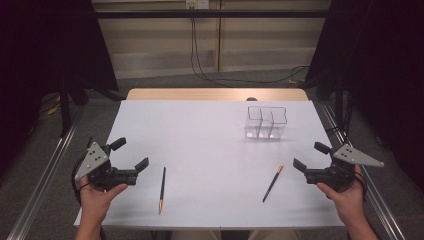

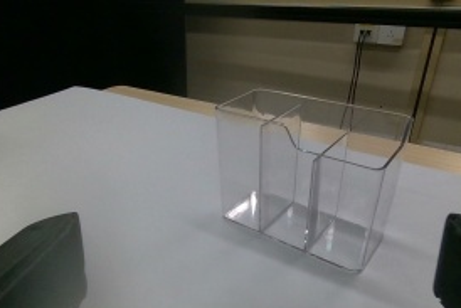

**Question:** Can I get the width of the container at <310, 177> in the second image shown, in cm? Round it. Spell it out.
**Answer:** Thirteen centimetres.

